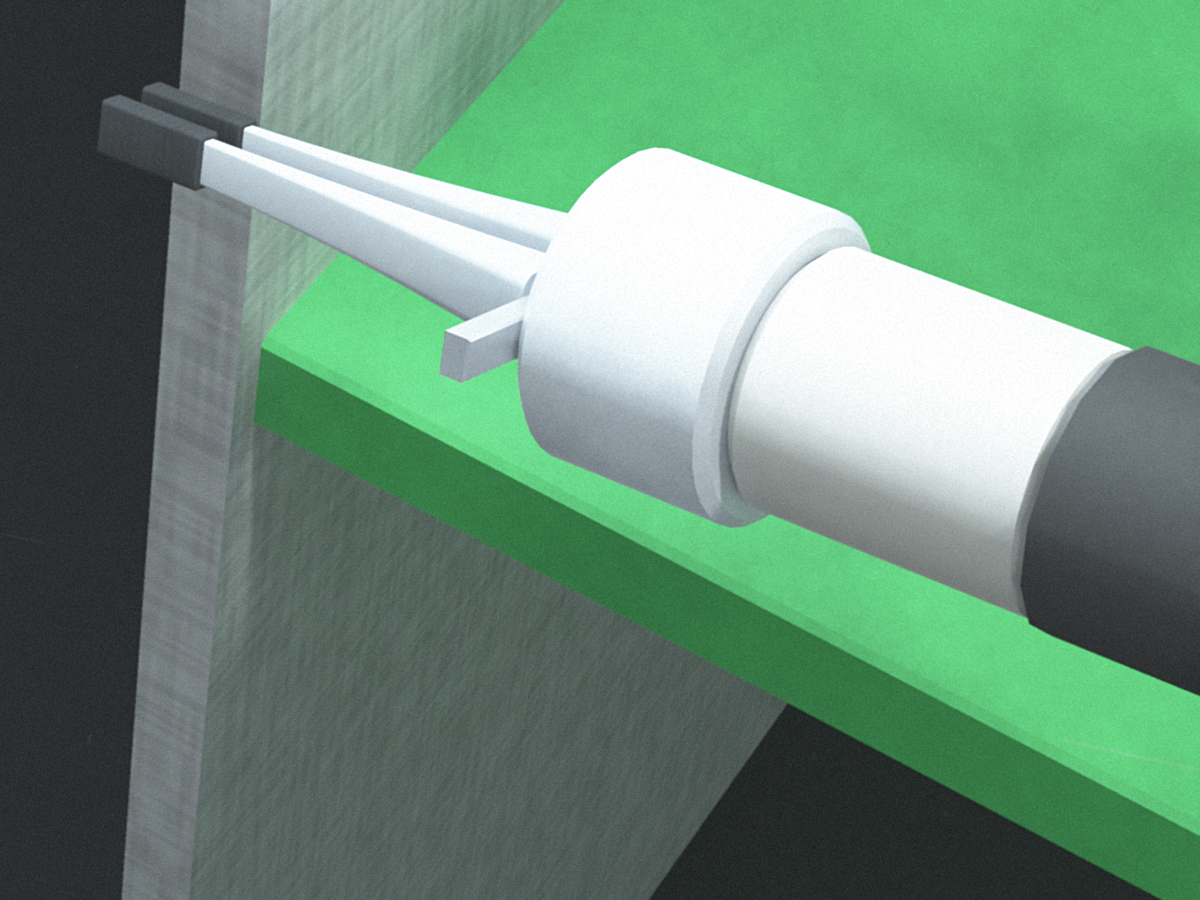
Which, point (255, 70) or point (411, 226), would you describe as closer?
point (411, 226)

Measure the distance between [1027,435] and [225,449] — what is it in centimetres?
27.9

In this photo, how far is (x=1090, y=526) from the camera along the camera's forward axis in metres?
0.755

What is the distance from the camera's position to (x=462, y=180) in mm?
1016

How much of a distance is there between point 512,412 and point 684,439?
0.181 meters

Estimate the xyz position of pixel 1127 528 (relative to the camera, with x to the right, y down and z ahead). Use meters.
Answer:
(0.092, 0.014, 0.751)

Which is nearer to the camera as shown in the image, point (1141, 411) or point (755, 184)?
point (1141, 411)

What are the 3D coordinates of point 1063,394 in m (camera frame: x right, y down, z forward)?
(0.082, -0.010, 0.765)

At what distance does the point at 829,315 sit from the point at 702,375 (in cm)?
2.6

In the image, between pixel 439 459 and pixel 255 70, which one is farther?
pixel 439 459

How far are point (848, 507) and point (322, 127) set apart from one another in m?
0.209

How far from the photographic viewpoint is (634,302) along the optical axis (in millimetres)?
795

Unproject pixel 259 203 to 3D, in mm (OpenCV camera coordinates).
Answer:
(-68, -49, 863)

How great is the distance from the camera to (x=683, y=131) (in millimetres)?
1036

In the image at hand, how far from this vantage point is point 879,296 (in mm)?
788

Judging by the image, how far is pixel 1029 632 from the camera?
0.948 m

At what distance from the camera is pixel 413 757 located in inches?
49.82

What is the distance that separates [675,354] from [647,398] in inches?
0.41

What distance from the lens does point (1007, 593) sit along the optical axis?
77.5 cm

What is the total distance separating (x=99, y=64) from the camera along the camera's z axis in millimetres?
1946

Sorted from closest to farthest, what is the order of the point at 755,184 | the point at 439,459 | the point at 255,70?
1. the point at 755,184
2. the point at 255,70
3. the point at 439,459

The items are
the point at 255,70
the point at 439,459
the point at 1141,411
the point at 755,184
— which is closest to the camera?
the point at 1141,411

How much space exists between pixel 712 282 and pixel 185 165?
0.134m
